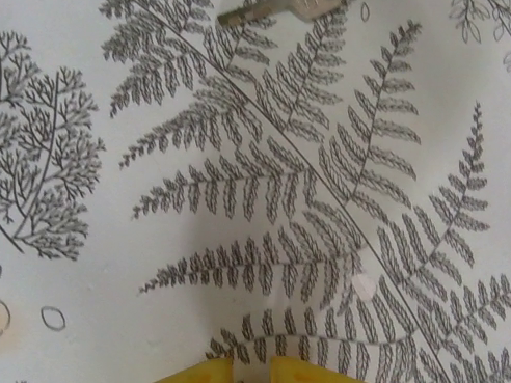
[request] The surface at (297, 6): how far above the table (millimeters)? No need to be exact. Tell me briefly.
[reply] Its height is 0 millimeters.
